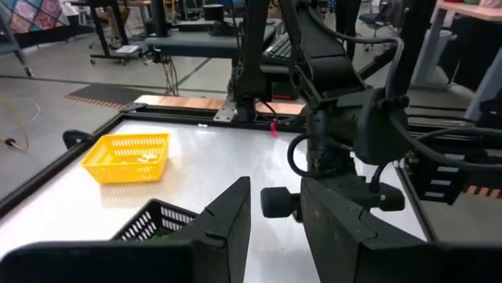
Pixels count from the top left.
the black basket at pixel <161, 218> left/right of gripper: left
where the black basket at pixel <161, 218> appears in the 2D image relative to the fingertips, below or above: below
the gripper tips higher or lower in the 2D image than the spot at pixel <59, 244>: higher
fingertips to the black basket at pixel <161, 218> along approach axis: 24.9 centimeters
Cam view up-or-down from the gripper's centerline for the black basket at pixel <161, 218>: down
